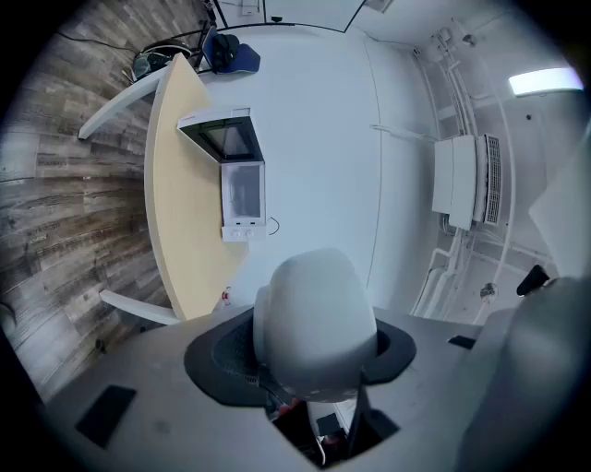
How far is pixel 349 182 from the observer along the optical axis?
4.034ft

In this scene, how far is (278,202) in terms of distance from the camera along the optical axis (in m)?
1.20

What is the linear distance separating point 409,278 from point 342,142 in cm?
202.5

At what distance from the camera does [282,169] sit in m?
1.13

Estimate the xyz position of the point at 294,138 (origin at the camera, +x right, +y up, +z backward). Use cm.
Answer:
(-3.3, 83.9, -107.1)

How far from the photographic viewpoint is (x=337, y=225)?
4.353ft

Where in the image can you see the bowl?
(313,317)

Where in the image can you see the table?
[180, 211]

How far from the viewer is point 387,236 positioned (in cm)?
143.4

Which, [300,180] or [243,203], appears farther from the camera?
[300,180]

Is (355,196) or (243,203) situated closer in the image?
(243,203)

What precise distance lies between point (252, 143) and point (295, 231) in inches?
35.84

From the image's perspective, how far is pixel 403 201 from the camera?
134.8 cm

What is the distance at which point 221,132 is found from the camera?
0.35 metres

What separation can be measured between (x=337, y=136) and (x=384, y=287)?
74.03 inches

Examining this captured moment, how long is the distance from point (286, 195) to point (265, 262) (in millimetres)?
668

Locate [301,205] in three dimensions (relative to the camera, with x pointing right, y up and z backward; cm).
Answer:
(3.2, 26.9, -123.4)

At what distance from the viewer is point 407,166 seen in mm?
1244

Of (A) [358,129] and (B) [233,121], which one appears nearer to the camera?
(B) [233,121]

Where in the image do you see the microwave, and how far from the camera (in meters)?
[241,189], 0.657 meters
